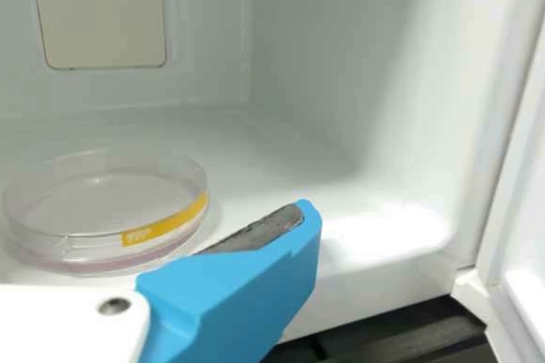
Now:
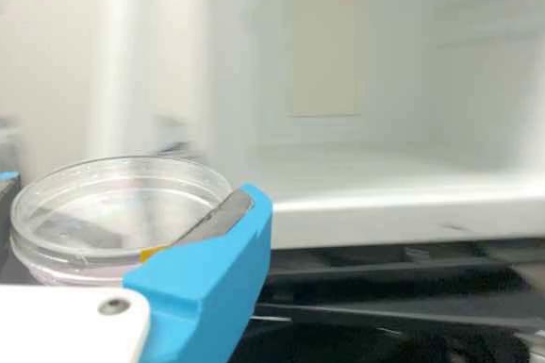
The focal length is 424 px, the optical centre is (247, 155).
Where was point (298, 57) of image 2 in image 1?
out of view
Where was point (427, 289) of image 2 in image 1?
out of view
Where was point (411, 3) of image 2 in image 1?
out of view
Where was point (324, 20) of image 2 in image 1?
out of view
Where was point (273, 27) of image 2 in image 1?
out of view
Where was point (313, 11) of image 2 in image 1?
out of view
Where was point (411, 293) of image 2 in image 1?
out of view
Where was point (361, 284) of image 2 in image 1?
out of view
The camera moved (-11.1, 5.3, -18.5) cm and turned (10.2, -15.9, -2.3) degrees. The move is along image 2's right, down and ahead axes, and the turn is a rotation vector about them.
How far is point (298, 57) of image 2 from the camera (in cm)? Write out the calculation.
Same point in image 1: out of view, so can't triangulate
Estimated depth ≈ 58.8 cm
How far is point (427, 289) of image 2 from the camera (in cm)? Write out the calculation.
Same point in image 1: out of view, so can't triangulate
Estimated depth ≈ 34.2 cm
